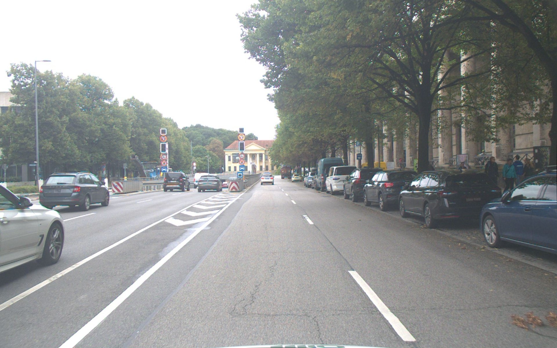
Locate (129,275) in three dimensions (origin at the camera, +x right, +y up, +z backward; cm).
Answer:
(-232, -150, -707)

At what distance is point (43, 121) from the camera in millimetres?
62454

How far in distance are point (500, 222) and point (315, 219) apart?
24.2ft

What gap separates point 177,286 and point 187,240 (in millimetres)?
4441

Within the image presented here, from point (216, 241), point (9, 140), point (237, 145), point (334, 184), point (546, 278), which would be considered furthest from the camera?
point (9, 140)

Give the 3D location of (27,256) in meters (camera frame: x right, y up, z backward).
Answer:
(-3.70, -1.18, -6.77)

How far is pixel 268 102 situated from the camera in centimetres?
2097

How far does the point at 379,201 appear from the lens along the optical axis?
18712mm

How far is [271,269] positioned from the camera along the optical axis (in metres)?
7.45

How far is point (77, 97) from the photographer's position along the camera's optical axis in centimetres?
7399

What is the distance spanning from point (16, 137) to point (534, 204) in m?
64.8

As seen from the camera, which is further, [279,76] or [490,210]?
[279,76]

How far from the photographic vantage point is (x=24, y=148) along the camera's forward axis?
60200 millimetres

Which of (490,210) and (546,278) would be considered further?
(490,210)

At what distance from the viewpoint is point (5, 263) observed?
20.2ft

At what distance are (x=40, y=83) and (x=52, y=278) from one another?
2621 inches

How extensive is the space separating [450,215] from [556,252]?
4531mm

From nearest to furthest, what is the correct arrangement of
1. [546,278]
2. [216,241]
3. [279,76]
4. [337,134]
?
1. [546,278]
2. [216,241]
3. [279,76]
4. [337,134]

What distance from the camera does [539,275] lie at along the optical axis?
706cm

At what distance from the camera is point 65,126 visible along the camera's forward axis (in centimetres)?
6463

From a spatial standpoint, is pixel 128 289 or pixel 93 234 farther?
pixel 93 234

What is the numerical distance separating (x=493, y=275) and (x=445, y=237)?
13.5 feet

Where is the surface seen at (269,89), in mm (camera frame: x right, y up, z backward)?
(-629, 3463, -20885)
